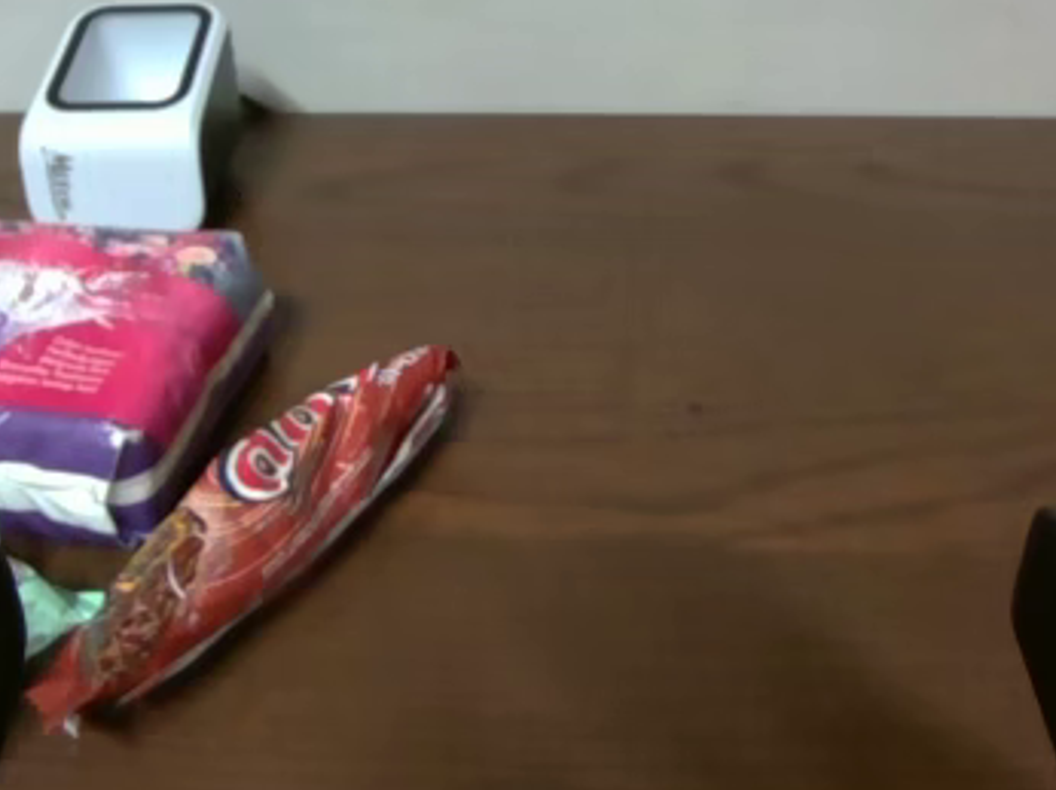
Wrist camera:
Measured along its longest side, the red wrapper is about 159 mm.
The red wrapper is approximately 38 mm in width.
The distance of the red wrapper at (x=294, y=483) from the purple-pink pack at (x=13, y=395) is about 89 mm.
